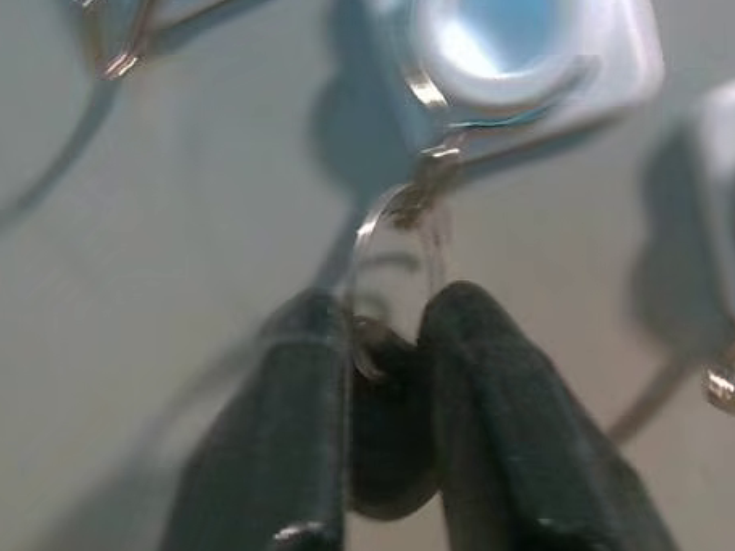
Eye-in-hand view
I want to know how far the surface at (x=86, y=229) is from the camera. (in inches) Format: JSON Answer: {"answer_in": 5.0}
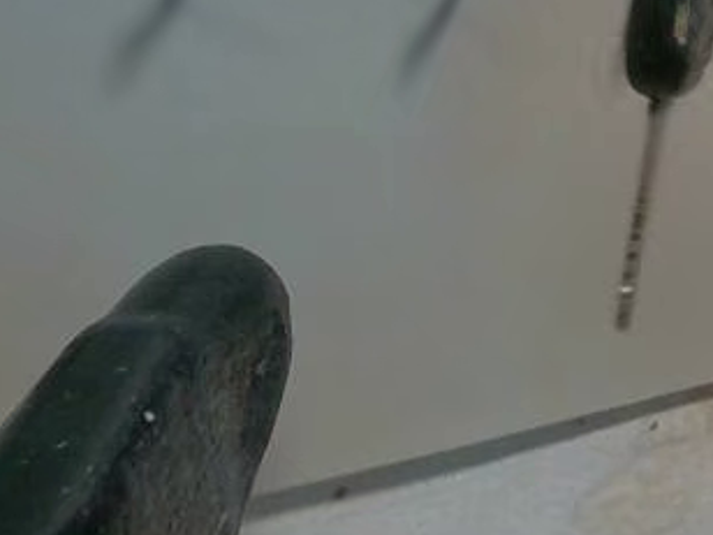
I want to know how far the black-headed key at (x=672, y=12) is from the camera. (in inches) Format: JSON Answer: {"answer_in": 6.1}
